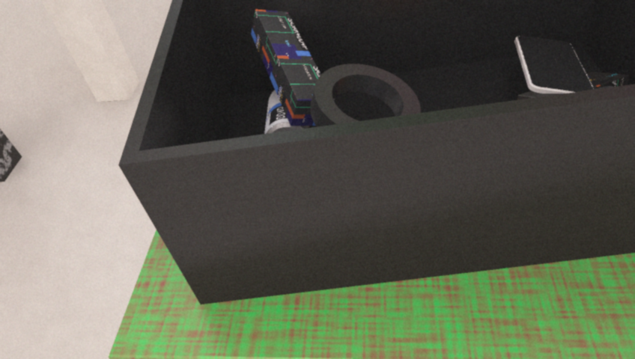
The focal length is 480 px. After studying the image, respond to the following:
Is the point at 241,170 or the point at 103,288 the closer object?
the point at 241,170

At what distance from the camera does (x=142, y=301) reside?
0.553 m

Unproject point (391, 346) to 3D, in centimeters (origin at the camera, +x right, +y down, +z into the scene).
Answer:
(7.3, 16.6, 48.0)

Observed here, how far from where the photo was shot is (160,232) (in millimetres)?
446

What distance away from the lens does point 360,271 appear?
1.678ft

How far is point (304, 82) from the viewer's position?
1.762ft

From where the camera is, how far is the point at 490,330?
18.88 inches

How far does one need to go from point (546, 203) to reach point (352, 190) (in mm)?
185

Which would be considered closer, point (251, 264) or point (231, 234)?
point (231, 234)

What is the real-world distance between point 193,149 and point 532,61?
45.9 centimetres

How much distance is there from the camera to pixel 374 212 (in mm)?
444

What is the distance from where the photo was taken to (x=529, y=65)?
609mm

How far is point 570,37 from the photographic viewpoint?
0.766 m

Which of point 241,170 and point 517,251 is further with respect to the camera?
point 517,251

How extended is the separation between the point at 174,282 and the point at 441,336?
1.000ft

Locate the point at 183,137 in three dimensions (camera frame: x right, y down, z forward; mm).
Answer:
(-142, -44, 513)

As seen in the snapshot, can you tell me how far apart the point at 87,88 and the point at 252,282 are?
1.895 meters
